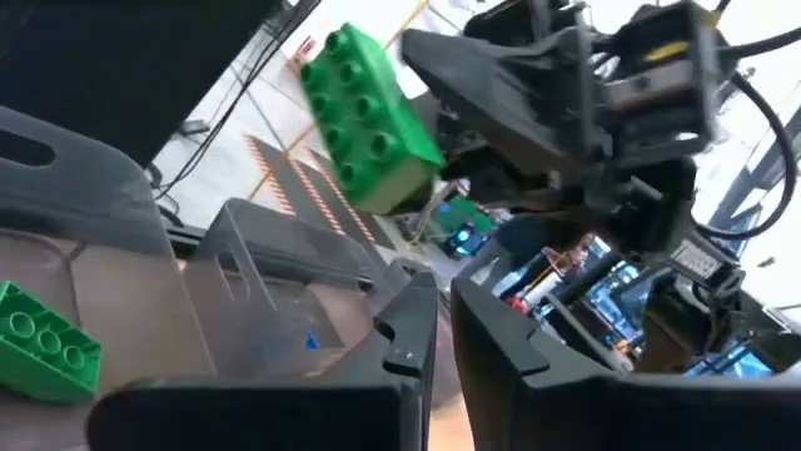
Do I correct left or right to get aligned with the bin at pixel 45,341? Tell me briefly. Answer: Easy: left.
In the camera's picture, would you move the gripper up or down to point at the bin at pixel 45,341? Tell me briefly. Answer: Down, in its own frame.
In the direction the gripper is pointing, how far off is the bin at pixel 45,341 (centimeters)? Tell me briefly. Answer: About 7.6 centimeters along the axis.
